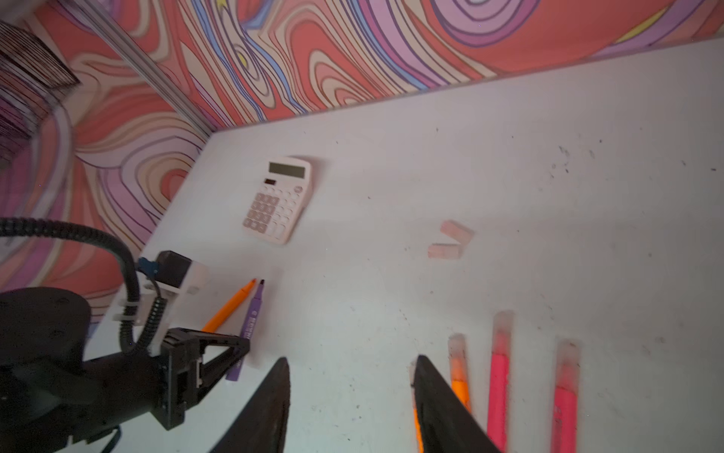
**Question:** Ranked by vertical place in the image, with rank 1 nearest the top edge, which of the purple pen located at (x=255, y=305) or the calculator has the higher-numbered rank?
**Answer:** the purple pen

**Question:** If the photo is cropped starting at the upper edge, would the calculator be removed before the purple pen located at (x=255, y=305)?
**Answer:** yes

